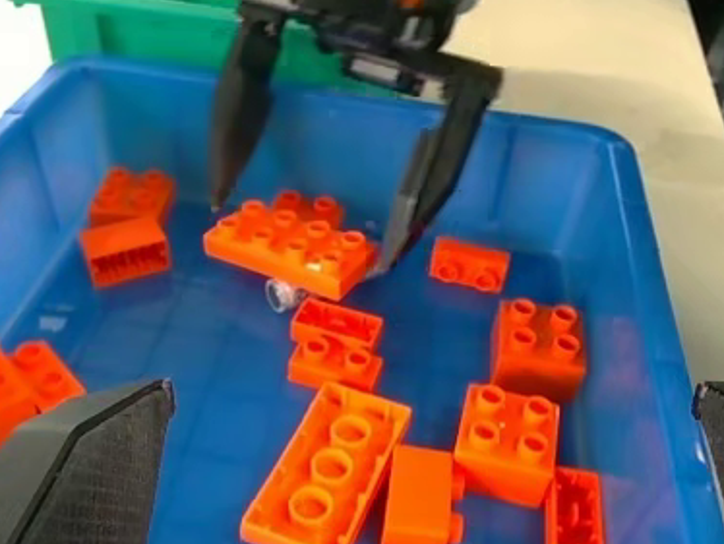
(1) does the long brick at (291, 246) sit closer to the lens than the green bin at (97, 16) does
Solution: yep
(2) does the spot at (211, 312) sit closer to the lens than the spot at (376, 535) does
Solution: nope
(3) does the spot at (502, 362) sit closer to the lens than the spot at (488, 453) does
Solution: nope
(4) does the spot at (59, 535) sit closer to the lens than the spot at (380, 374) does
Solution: yep
